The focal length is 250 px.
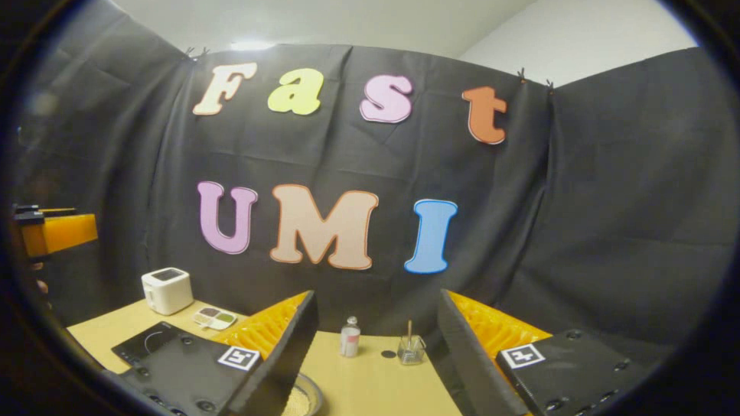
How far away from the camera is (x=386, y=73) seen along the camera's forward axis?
909 mm

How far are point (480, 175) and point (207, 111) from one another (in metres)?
1.214

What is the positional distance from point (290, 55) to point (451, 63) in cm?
76.2

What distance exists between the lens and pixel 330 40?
72.80 inches

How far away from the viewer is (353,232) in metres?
0.881

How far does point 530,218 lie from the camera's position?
869 millimetres

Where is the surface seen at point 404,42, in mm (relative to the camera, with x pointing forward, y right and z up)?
(1837, 314, 1793)

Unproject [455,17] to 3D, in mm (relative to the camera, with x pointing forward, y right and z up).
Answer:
(1352, 696, 1778)

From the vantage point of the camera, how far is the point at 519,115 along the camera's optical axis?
88.8 cm

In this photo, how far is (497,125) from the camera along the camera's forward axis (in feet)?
2.973

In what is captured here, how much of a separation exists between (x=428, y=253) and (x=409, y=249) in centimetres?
7.6

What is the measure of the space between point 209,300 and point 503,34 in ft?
8.683

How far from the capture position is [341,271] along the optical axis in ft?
2.877

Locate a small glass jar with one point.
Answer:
(411, 349)

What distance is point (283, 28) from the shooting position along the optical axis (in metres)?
1.607

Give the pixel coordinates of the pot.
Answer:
(300, 401)

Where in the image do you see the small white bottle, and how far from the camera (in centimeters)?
(350, 337), 69.2 centimeters
